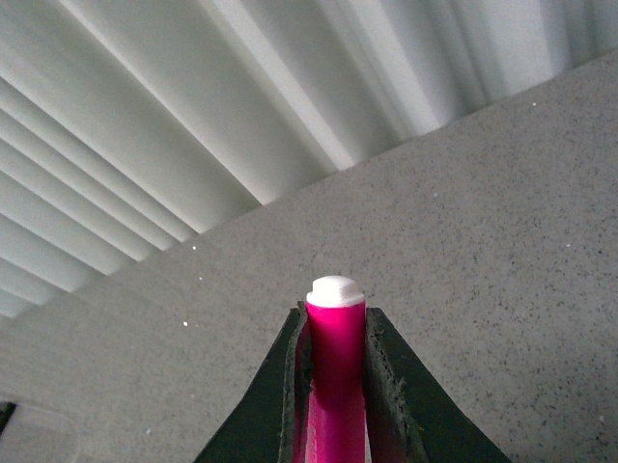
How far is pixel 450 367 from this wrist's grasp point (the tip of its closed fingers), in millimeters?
209

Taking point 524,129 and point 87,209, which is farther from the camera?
point 87,209

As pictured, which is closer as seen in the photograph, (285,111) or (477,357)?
(477,357)

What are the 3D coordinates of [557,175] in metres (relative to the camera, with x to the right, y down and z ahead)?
(0.207, -0.051, 0.318)

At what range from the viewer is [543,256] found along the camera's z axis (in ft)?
0.93

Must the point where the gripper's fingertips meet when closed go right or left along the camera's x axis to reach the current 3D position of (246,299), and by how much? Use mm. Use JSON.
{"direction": "left", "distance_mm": 81}

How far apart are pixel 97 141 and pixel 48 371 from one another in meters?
0.41

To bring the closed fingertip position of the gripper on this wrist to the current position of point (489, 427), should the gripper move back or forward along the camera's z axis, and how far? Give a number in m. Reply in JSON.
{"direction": "forward", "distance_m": 0.136}

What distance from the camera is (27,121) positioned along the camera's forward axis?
1.556 feet

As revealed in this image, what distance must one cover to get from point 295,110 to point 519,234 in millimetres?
293

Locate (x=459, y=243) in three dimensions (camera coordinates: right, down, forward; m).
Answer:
(0.130, 0.007, 0.333)

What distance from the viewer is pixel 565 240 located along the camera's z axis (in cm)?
28.1

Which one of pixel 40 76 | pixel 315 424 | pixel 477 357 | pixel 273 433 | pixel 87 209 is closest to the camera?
pixel 273 433

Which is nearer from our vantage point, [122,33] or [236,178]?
[122,33]

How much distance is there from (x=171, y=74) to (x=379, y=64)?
0.23m

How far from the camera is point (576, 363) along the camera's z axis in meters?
0.23

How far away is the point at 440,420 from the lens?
64 mm

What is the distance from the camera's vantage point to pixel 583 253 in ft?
0.88

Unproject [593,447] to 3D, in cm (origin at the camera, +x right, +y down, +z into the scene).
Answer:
(15.3, 11.3, 20.5)

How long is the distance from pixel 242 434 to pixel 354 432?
4.4 cm

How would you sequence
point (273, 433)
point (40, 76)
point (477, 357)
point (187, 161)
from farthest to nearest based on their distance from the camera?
point (187, 161) → point (40, 76) → point (477, 357) → point (273, 433)

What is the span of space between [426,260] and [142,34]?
36.5cm

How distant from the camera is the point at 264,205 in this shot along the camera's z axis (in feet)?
1.83

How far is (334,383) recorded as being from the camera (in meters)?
0.09

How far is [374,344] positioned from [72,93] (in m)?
0.50

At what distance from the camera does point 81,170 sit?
1.778ft

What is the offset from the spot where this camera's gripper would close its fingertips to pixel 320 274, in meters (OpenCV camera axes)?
(0.004, 0.018, 0.307)
